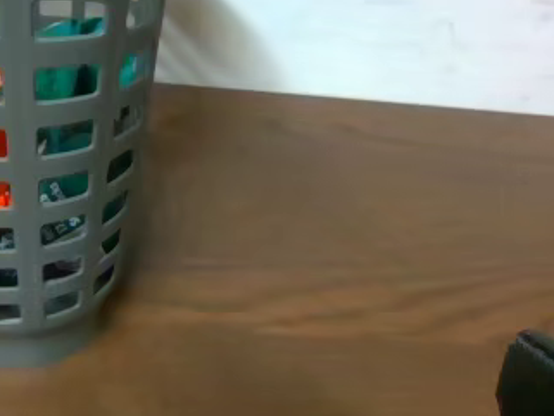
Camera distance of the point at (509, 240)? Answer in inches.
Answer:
18.0 in, roughly.
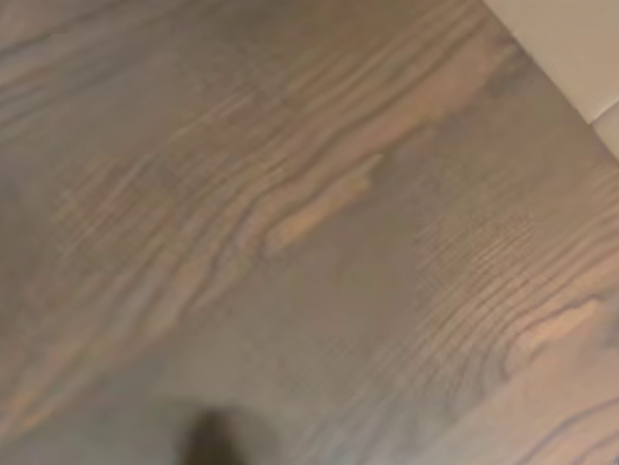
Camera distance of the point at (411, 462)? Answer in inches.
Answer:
17.5 in, roughly.
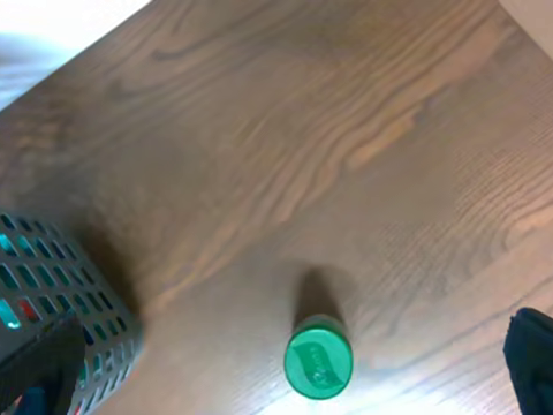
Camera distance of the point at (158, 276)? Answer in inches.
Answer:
18.6 in, roughly.
